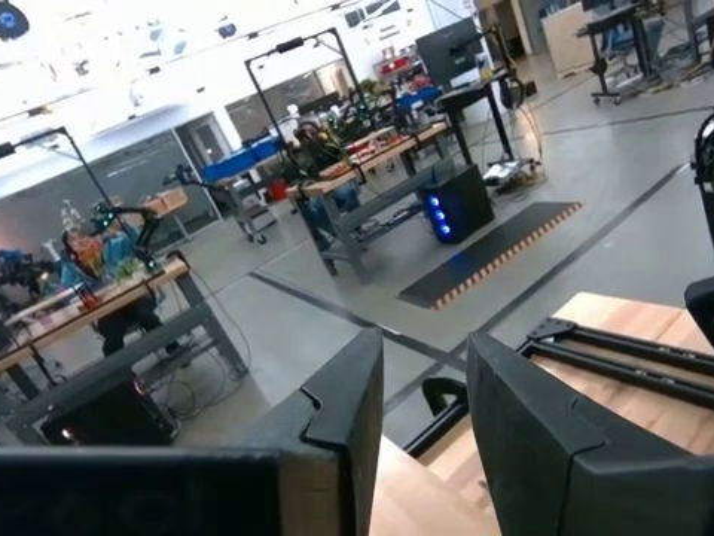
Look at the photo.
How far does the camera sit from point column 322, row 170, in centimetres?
Point column 322, row 170 sits about 378.2 centimetres away.
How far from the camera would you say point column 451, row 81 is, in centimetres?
About 403.7 centimetres from the camera.
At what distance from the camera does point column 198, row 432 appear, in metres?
Close to 2.974 metres.
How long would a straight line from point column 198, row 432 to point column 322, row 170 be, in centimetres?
Straight line: 205.5 centimetres.
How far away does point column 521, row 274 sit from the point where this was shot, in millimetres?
Its depth is about 3031 millimetres.
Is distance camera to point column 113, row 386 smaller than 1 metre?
no
